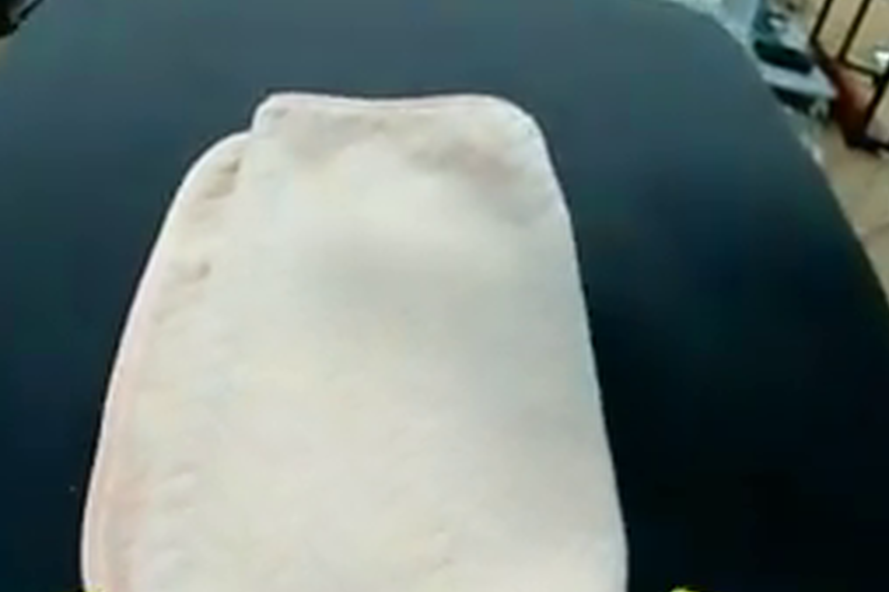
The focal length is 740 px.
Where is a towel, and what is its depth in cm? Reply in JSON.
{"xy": [355, 516], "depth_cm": 26.2}
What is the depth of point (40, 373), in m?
0.333
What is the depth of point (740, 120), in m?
0.538
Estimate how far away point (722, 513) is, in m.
0.312
